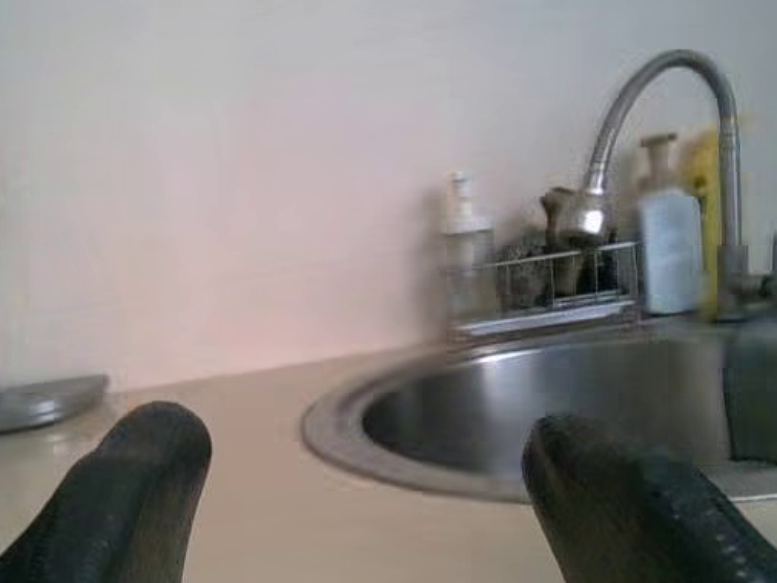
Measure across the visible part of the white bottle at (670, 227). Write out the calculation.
True span: about 18.8 cm
Edges: (664, 136), (676, 312)
Span in the image = sqrt((676 - 664)^2 + (312 - 136)^2) = 176 px
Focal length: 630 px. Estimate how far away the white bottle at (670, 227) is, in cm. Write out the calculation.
Distance = focal length * true span / span in the image = 630 * 18.8 / 176 = 67.3 cm
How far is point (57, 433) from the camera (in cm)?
60.4
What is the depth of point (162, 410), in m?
0.098
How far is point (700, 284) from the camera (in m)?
0.659
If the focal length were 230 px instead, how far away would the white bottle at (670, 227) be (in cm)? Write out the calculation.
Distance = focal length * true span / span in the image = 230 * 18.8 / 176 = 24.6 cm
